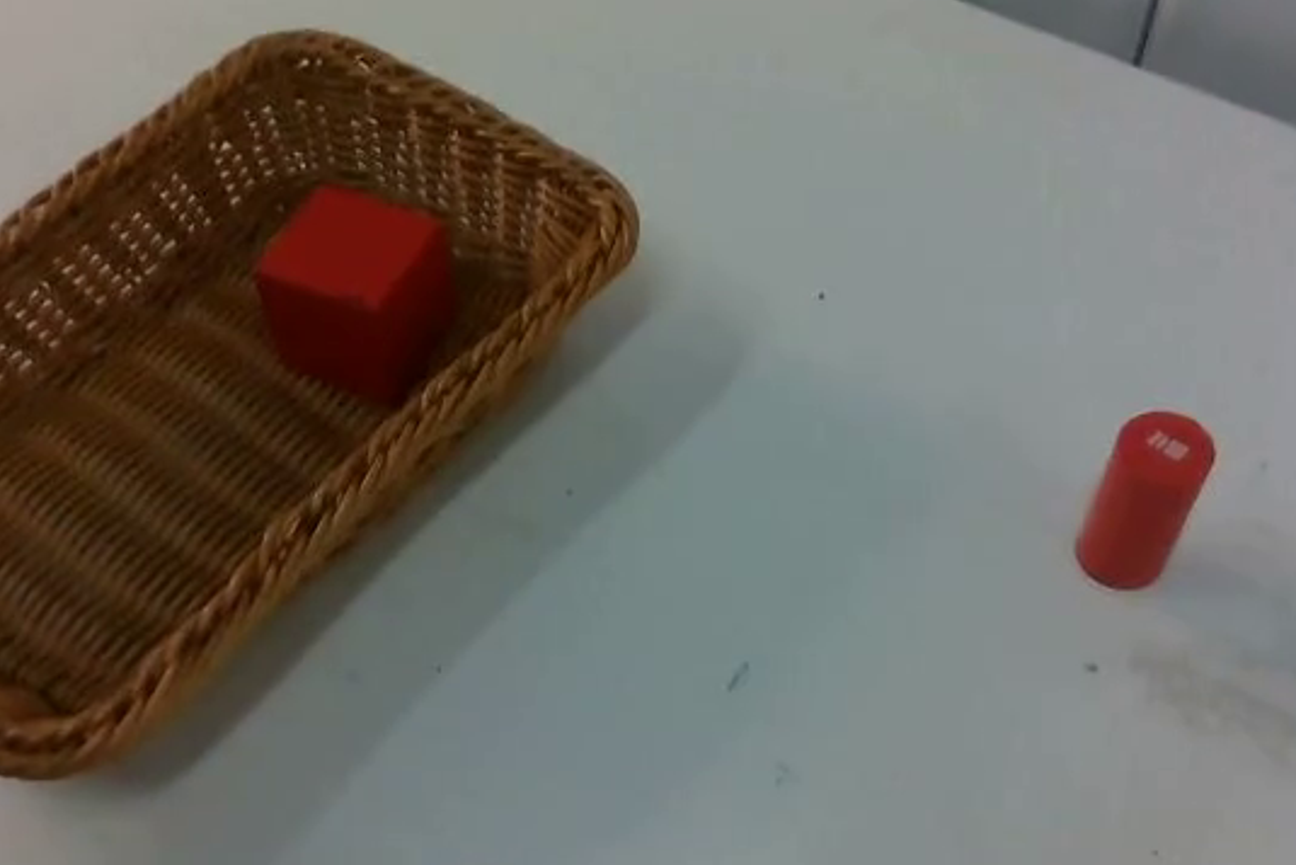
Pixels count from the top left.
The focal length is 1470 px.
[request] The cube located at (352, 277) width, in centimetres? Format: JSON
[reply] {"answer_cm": 6.9}
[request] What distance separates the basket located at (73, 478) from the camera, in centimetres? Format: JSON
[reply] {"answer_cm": 53.2}
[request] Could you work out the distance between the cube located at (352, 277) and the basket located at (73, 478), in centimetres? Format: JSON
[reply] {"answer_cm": 12.6}
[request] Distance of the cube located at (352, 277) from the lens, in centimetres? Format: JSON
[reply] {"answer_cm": 50.5}
